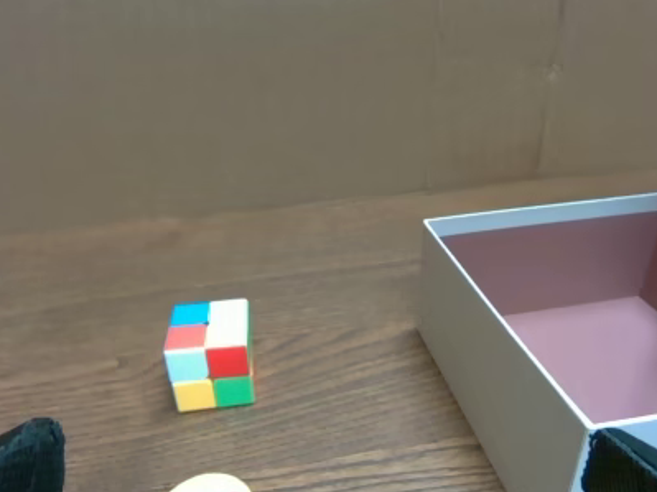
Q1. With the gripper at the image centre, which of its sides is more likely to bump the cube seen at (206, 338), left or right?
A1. left

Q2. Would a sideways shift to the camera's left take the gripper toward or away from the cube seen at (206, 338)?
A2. toward

